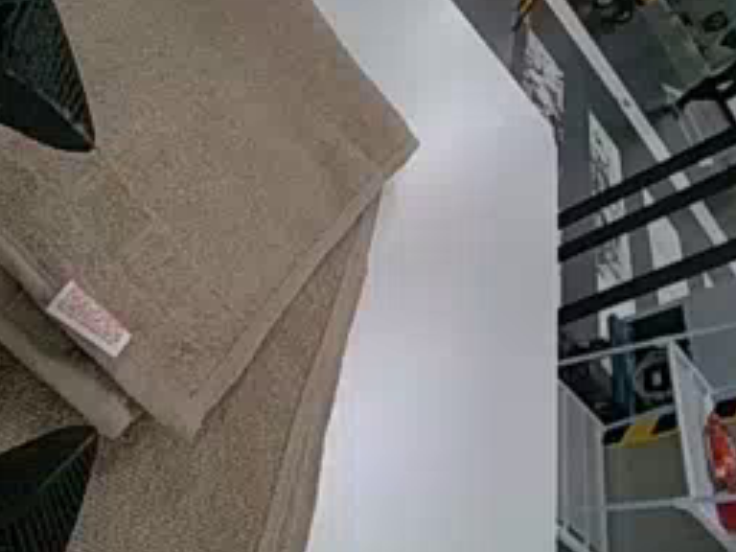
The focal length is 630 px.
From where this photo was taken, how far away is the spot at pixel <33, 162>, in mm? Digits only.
225
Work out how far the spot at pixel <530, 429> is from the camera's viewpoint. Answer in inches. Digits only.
17.3
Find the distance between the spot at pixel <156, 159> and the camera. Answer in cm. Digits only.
26.7
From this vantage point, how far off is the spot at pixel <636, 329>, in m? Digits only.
2.633
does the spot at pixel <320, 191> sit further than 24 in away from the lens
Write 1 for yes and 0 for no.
0
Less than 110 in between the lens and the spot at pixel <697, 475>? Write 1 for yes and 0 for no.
1
